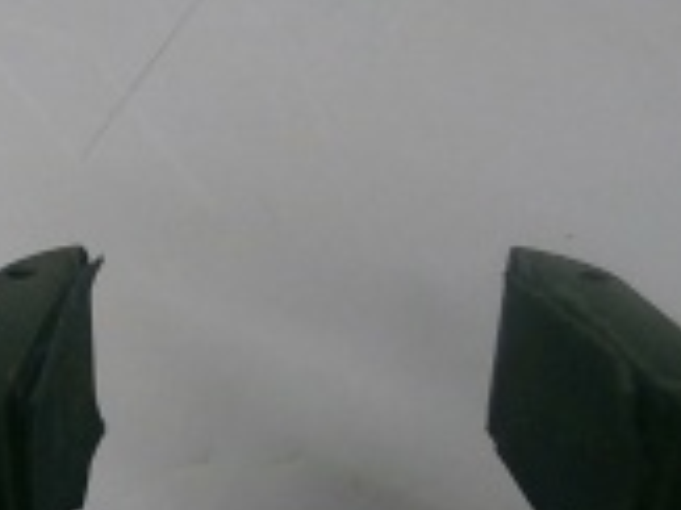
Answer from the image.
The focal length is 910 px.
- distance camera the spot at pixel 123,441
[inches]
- 5.5 in
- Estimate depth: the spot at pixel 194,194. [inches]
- 6.5 in
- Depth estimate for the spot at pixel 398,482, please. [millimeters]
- 130 mm
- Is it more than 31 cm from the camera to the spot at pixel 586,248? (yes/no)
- No
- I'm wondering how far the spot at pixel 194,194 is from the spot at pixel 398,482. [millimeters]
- 66 mm
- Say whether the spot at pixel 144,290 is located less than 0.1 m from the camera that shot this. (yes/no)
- No
